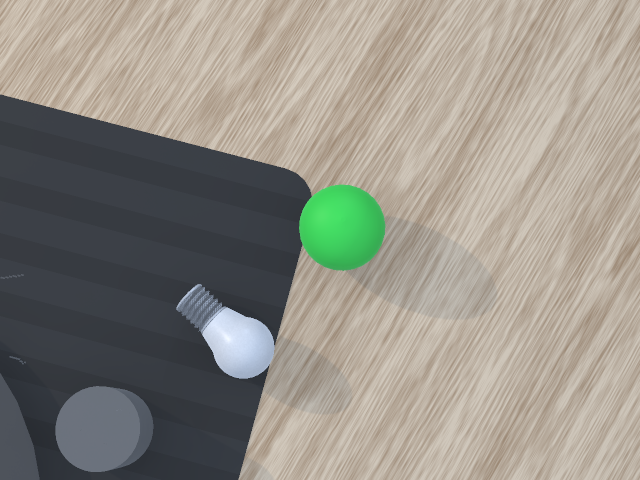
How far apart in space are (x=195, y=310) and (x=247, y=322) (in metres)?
0.025

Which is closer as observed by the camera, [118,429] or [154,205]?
[118,429]

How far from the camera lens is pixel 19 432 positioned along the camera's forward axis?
0.475 m

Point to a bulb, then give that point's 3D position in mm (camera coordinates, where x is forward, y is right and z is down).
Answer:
(229, 334), at (473, -41, 42)

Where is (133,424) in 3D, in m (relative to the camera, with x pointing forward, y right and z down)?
(0.455, -0.081, 0.080)

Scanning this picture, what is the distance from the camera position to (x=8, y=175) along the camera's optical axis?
0.511 metres

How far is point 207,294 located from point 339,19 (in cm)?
15.4

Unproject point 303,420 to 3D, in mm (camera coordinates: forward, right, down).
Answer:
(492, -8, 84)

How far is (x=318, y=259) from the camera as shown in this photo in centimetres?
47.9

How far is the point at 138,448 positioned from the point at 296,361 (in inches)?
3.30

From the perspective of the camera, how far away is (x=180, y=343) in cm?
49.8

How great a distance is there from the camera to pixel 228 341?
0.471m

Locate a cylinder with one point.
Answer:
(103, 428)

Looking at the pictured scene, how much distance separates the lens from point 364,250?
0.473m

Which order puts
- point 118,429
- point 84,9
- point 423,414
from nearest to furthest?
point 118,429 < point 423,414 < point 84,9

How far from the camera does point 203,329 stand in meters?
0.480

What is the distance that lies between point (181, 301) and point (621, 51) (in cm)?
24.9

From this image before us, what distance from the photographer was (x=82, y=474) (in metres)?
0.488

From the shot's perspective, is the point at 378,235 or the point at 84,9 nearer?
the point at 378,235
